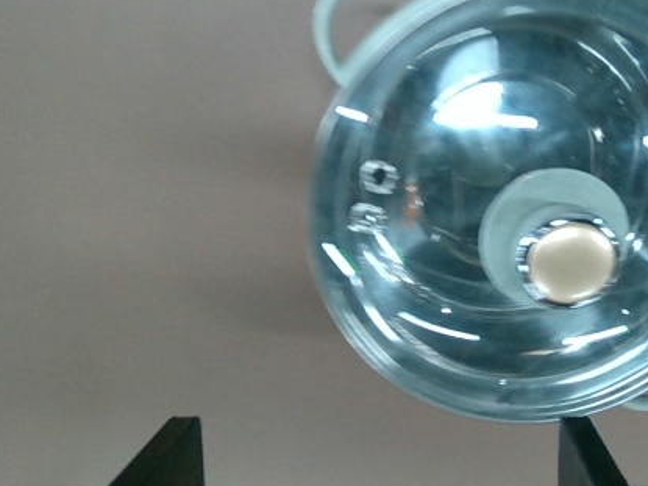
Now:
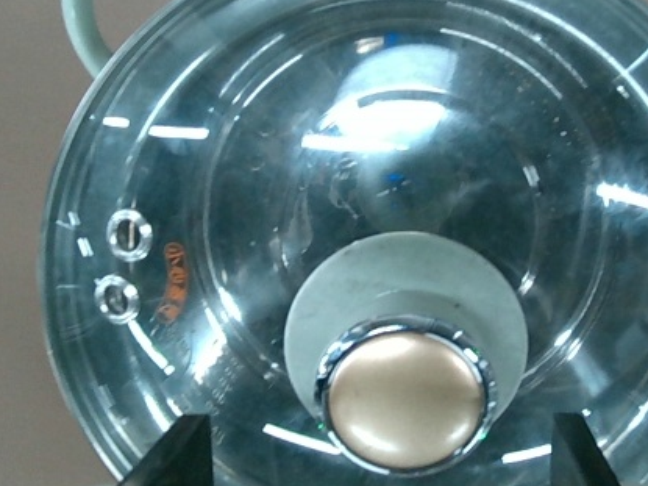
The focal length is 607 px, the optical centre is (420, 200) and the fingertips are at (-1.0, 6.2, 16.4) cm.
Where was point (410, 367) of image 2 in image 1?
[576, 243]
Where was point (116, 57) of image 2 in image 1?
[359, 64]
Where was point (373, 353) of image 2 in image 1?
[556, 236]
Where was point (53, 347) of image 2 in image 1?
[320, 252]
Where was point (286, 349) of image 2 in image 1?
[485, 244]
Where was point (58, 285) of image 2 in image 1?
[324, 209]
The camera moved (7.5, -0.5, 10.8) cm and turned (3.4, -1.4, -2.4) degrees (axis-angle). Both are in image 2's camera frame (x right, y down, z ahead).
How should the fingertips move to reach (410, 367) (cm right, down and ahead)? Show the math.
Match in image 1: (576, 243)
Lens distortion: small
Corrected for the turn = (576, 243) rotated by (-3.4, 1.4, 2.4) degrees = (590, 287)
Shift in x = 590 - 410 = 180 px
Pixels from centre = 590 - 420 = 170 px
Depth = (focal length × move right - pixels from centre × move ahead) / shift = (607 × 7.5 - 170 × 10.8) / 180 = (4552.5 - 1836) / 180 = 2716.5 / 180 = 15.1 cm
Right of the camera = (x - centre x) × depth / focal length = (410 - 420) × 15.1 / 607 = -0.2 cm
Down from the camera = (y - centre y) × depth / focal length = (367 - 200) × 15.1 / 607 = 4.2 cm
Offset = (right, down, depth) - fingertips = (-0.2, 4.2, 15.1) - (-1.0, 6.2, 16.4) = (0.8, -2.0, -1.3) cm
If I closed now, would that point be between the fingertips? no
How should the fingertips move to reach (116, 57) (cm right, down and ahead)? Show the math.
Match in image 1: (359, 64)
Lens distortion: small
Corrected for the turn = (359, 64) rotated by (-3.4, 1.4, 2.4) degrees = (379, 100)
Shift in x = 379 - 116 = 263 px
Pixels from centre = 379 - 420 = -41 px
Depth = (focal length × move right - pixels from centre × move ahead) / shift = (607 × 7.5 - (-41) × 10.8) / 263 = (4552.5 - (-442.8)) / 263 = 4995.3 / 263 = 19.0 cm
Right of the camera = (x - centre x) × depth / focal length = (116 - 420) × 19.0 / 607 = -9.5 cm
Down from the camera = (y - centre y) × depth / focal length = (57 - 200) × 19.0 / 607 = -4.5 cm
Offset = (right, down, depth) - fingertips = (-9.5, -4.5, 19.0) - (-1.0, 6.2, 16.4) = (-8.5, -10.7, 2.6) cm
If I closed now, would that point be between the fingertips? no
